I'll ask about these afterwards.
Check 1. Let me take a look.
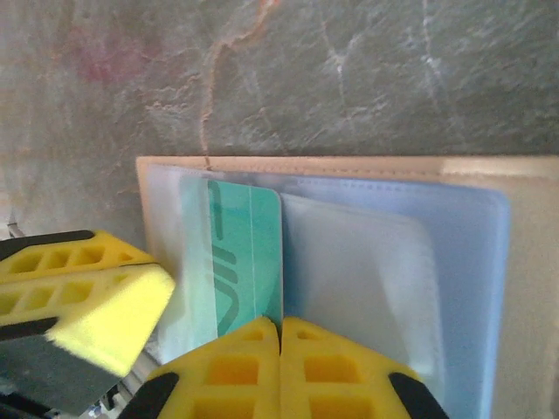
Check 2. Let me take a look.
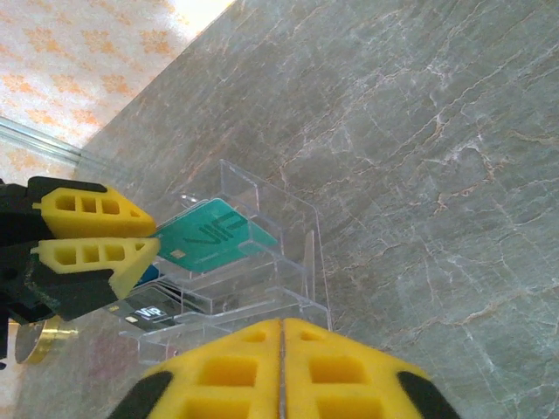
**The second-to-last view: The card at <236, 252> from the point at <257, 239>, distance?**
1.3 cm

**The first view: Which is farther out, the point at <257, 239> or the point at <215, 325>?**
The point at <215, 325>

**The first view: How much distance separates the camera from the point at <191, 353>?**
7.1 cm

